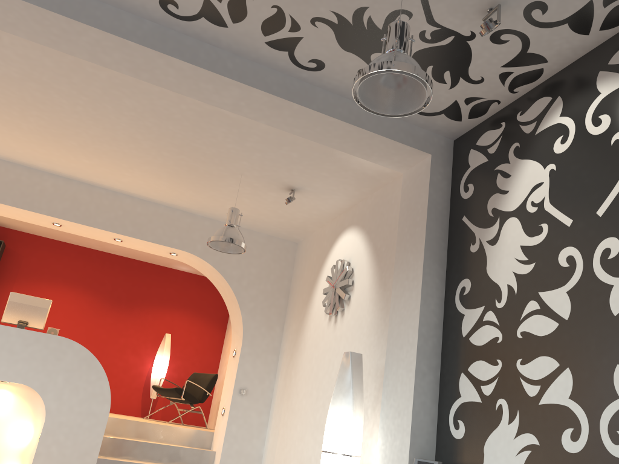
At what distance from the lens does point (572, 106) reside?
10.5ft

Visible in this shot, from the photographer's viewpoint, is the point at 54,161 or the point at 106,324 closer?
the point at 54,161

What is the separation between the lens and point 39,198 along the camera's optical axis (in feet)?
19.8

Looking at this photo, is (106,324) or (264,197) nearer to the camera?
(264,197)

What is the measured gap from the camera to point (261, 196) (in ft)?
19.3

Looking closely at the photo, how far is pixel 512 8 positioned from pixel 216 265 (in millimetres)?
4642

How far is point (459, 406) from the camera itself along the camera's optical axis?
11.1ft

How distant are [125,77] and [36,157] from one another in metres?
2.31

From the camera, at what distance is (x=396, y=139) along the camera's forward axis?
4.06 meters

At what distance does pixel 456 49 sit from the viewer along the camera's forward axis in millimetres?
3333

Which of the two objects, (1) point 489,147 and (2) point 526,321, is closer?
(2) point 526,321

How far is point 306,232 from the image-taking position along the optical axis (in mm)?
6777

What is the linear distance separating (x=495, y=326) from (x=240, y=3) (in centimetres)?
250

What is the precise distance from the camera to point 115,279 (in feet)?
29.5

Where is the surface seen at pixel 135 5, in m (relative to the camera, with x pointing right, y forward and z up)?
(-1.10, 3.38, 1.43)

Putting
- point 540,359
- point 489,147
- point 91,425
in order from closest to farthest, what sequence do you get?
point 540,359
point 489,147
point 91,425

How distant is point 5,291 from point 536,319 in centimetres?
801

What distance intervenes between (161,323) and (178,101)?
563cm

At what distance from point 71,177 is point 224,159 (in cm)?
216

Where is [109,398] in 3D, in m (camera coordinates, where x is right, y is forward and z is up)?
(-2.16, 5.78, -1.80)

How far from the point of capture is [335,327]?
17.7 ft

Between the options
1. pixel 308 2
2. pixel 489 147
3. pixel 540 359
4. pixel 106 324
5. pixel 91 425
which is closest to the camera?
pixel 540 359

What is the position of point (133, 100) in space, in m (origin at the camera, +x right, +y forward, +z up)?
(-1.46, 4.44, 1.09)
